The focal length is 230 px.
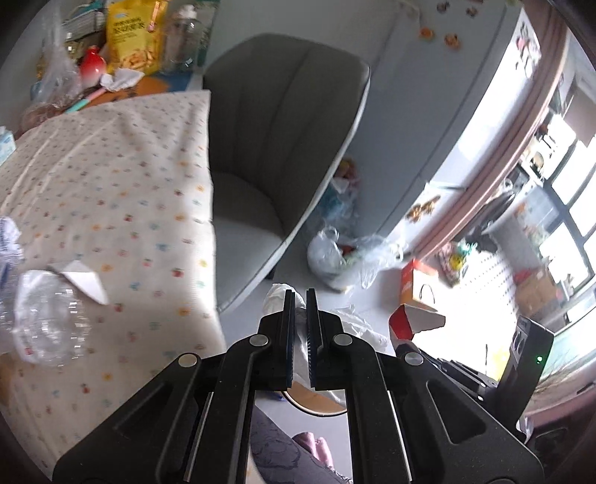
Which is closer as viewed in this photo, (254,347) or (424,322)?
(254,347)

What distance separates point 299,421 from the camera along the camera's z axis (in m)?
0.652

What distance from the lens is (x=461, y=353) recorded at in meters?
0.979

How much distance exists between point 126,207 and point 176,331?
133mm

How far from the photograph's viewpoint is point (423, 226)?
1040 millimetres

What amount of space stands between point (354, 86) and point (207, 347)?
523mm

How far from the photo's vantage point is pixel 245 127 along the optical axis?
0.593 m

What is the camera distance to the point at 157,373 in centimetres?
11.0

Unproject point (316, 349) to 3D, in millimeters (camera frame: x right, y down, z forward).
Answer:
(7, 40, 75)

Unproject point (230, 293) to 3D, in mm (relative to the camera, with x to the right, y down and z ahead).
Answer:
(-144, 117, 461)

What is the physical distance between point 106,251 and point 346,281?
91.0cm

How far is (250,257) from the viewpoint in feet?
1.725

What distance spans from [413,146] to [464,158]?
0.736ft

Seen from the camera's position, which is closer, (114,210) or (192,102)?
(114,210)

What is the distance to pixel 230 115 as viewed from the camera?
573 mm

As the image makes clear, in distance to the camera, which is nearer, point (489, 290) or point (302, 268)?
point (302, 268)

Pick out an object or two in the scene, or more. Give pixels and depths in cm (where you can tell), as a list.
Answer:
- crumpled white tissue (278, 296)
- white paper scrap (88, 285)
- dotted cloth (112, 179): 19.1 cm
- crushed clear plastic bottle (45, 317)

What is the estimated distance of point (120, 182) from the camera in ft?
0.629
